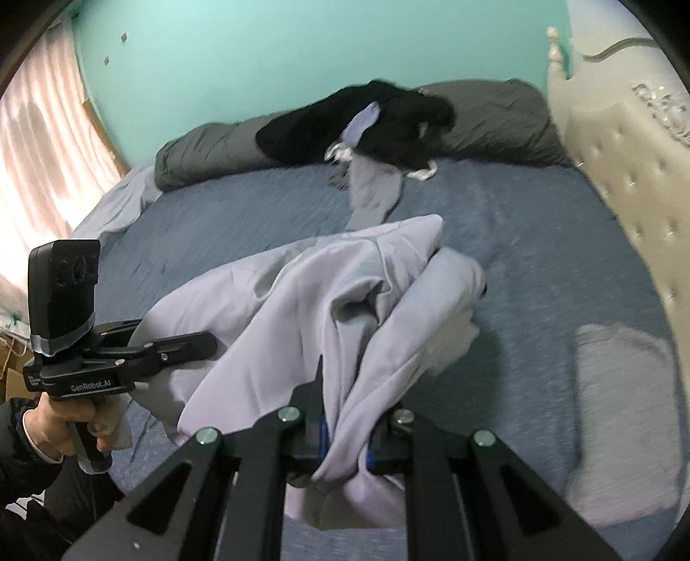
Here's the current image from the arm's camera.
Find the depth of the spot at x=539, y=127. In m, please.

0.519 m

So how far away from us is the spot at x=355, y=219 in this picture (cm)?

58.8 cm

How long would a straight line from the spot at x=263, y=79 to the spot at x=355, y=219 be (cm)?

92.1 cm

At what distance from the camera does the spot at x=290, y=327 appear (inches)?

5.0 in

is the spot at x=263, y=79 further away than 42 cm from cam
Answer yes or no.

yes

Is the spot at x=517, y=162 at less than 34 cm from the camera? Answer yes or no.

no

